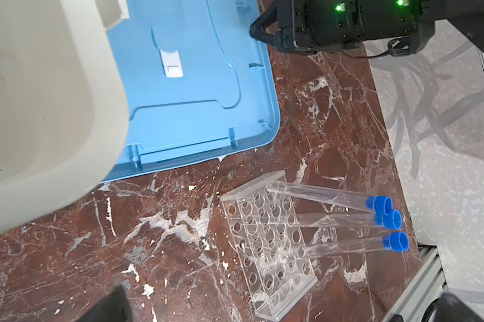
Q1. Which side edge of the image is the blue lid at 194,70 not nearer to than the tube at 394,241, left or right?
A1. right

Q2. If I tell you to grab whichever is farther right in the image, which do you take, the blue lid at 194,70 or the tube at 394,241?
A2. the tube

